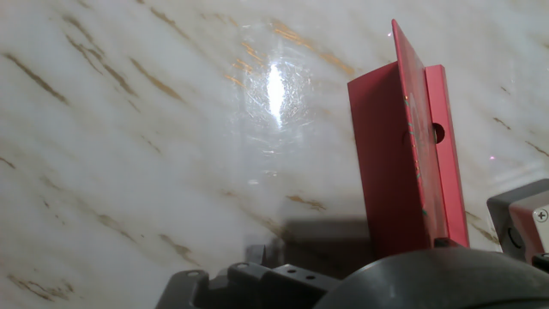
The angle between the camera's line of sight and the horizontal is 89 degrees.
